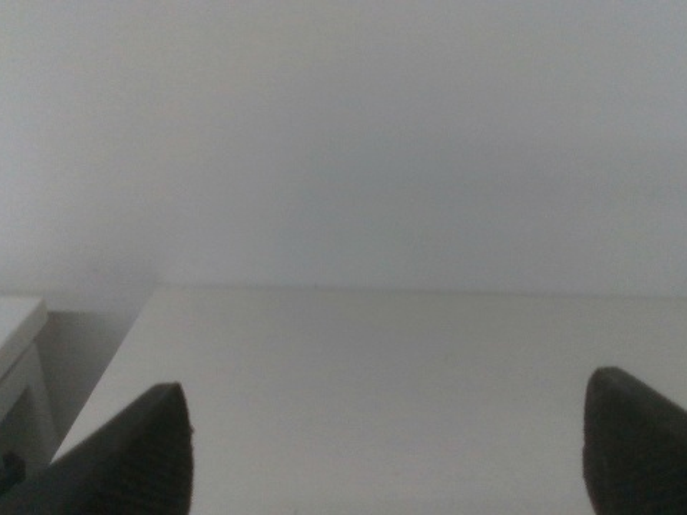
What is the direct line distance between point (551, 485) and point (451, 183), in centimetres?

29.8 centimetres

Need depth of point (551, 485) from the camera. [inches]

16.9 inches

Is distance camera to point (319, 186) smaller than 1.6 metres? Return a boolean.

True

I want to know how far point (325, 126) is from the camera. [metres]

0.608 metres

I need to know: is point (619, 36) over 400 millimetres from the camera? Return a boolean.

True

